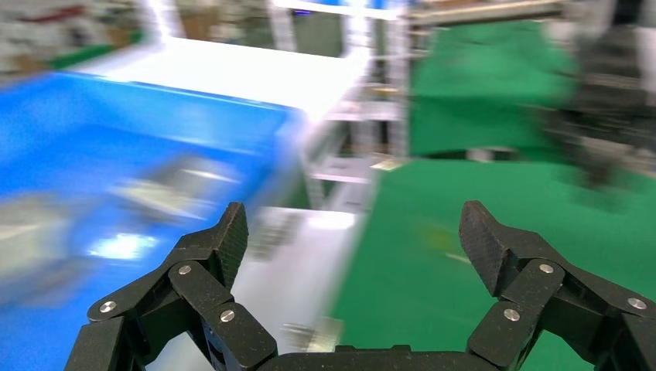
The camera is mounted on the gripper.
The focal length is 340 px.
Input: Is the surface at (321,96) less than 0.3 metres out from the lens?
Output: no
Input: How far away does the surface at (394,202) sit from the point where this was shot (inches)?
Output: About 31.0 inches from the camera.
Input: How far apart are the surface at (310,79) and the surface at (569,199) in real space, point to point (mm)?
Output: About 601 millimetres.
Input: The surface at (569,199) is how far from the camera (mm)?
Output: Approximately 713 millimetres.
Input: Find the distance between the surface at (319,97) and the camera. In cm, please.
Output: The depth is 61.2 centimetres.
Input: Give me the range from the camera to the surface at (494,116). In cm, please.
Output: I'd estimate 128.0 centimetres.
